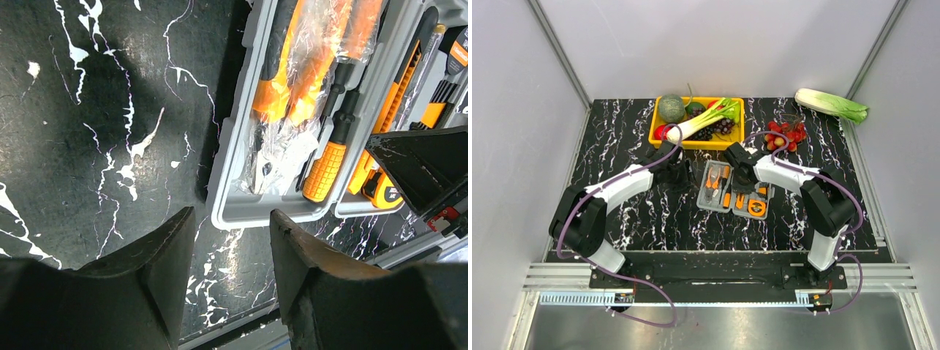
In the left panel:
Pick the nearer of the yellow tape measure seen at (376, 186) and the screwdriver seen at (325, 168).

Should be the screwdriver.

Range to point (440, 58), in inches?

Point (440, 58) sits about 9.6in away.

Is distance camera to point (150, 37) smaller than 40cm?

Yep

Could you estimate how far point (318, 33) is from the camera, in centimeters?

I'd estimate 17.1cm.

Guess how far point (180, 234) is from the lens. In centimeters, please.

10.9cm from the camera.

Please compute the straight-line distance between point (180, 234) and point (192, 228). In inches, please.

roughly 1.3in

